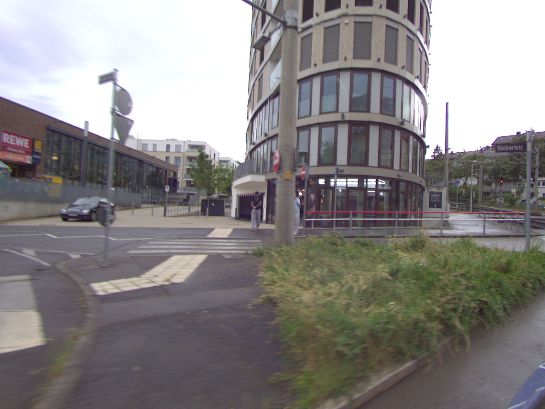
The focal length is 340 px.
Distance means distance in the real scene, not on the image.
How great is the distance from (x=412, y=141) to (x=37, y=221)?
2267 cm

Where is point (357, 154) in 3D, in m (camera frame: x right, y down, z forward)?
(4.69, -2.61, 18.39)

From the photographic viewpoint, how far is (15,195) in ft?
64.3

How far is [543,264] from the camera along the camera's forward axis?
5.80 metres

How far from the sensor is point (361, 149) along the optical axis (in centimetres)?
1843

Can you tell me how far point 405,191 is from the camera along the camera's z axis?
19.6 meters

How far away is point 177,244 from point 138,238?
2.71 m

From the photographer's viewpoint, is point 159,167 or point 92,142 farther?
point 159,167

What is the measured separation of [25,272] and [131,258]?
2.39 meters

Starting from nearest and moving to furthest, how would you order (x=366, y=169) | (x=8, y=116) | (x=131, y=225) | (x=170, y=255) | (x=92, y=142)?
(x=170, y=255) → (x=366, y=169) → (x=131, y=225) → (x=8, y=116) → (x=92, y=142)

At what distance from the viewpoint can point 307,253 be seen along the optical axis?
761 centimetres

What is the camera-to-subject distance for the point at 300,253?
749 centimetres

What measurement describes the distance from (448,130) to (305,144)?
26.5 meters

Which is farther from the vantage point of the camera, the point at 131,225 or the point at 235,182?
the point at 235,182

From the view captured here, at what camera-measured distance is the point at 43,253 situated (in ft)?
30.1

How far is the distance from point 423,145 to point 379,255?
18.3 meters

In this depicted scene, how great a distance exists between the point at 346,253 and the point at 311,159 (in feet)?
40.6

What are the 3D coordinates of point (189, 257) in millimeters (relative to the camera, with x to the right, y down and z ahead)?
(-2136, 1316, 8778)

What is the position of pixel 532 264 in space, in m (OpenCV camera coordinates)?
(4.48, 0.99, 5.73)

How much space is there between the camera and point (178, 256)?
29.7 feet

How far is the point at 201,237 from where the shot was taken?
14127mm

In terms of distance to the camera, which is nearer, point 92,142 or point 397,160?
point 397,160

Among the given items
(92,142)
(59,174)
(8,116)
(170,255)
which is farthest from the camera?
(92,142)
